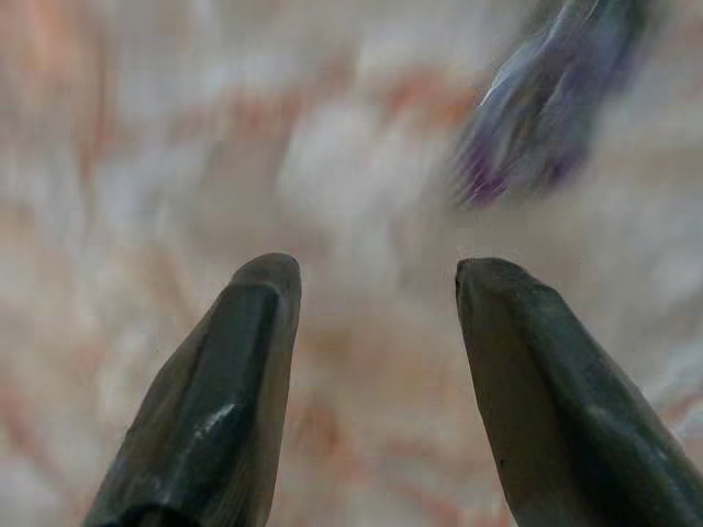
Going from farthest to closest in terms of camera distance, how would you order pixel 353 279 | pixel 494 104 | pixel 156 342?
pixel 156 342, pixel 353 279, pixel 494 104

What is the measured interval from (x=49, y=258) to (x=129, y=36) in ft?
0.37

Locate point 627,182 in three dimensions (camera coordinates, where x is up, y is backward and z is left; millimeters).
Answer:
(28, -160, -104)

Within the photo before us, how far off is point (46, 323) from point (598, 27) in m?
0.27

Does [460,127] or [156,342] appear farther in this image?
[156,342]

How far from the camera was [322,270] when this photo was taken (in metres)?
0.19

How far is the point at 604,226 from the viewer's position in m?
0.17

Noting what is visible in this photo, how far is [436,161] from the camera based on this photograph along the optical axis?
16.0 centimetres

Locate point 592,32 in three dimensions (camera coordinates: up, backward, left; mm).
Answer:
(69, -132, -75)

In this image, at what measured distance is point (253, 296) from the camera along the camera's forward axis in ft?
0.23

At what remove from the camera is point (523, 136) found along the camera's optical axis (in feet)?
0.49

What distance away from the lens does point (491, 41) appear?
0.447 feet

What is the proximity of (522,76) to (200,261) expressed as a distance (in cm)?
14.5

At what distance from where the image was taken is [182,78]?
0.493 feet

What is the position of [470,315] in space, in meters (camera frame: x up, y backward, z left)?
(-0.012, -0.091, -0.026)

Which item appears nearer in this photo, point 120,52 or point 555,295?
point 555,295

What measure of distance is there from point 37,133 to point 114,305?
0.277 ft

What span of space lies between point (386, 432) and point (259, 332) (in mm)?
211

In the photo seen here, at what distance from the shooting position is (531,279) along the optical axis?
3.00 inches

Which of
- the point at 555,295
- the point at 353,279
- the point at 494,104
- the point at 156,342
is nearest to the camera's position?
the point at 555,295

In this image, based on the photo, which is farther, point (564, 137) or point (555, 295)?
point (564, 137)

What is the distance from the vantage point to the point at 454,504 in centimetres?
29.6

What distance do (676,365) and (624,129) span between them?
132 millimetres
